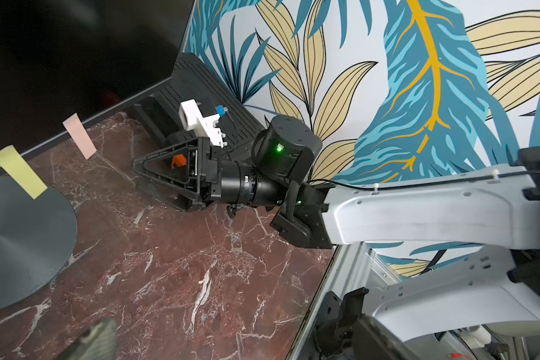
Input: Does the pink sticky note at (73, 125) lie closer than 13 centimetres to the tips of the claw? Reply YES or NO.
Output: NO
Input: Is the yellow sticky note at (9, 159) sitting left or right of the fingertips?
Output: Left
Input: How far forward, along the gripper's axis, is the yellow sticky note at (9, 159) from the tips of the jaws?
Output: 18.0 centimetres
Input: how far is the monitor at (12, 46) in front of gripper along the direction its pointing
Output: 15.4 centimetres
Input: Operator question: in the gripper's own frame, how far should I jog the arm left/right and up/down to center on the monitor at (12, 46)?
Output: Left 17.2 centimetres, up 9.1 centimetres
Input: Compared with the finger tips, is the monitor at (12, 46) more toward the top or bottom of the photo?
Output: Top
